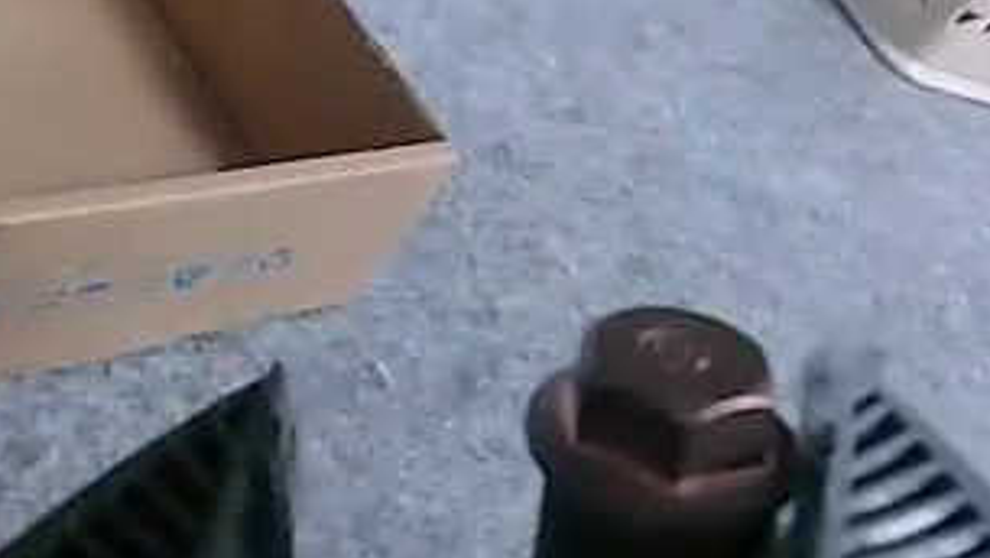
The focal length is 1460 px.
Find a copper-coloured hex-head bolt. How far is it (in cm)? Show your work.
Location: (667, 436)
Opposite edges: (530, 421), (783, 421)
Size in the image = 783 - 530 = 253 px
True size ≈ 2.0 cm
Depth = focal length * true size / size in the image = 1460 * 2.0 / 253 = 11.5 cm
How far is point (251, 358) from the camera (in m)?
0.31
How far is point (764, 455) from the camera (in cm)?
11.5
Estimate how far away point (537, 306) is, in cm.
37.6
